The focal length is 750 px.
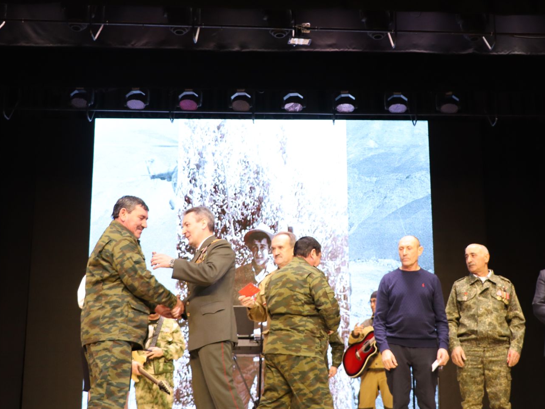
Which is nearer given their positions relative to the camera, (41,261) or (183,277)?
(183,277)

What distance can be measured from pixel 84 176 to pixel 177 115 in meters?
1.24

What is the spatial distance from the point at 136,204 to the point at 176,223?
3783 mm

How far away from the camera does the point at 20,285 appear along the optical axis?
822 centimetres

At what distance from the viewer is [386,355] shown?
541 cm

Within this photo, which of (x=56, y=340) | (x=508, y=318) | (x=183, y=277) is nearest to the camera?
(x=183, y=277)

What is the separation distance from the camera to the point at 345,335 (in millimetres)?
8138

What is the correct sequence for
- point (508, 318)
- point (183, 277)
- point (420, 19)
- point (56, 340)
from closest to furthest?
point (183, 277), point (508, 318), point (420, 19), point (56, 340)

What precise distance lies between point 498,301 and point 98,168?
4775 millimetres

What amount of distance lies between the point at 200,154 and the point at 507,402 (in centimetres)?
444

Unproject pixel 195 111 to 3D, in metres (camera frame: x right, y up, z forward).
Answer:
(-0.83, 1.01, 8.12)

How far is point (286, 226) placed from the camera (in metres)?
8.39

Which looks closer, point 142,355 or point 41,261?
point 142,355

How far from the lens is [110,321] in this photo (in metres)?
4.30

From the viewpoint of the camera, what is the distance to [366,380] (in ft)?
22.7

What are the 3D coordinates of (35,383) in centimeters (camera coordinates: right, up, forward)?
(-248, -188, 791)

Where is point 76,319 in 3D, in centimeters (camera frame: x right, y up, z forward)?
(-211, -124, 808)

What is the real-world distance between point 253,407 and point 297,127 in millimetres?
3162

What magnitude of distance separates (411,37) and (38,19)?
3397 mm

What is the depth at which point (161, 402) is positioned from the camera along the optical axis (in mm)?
6584

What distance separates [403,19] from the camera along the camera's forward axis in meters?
6.81

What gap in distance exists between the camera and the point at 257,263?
8.25 m

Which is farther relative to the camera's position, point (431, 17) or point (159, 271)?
point (159, 271)
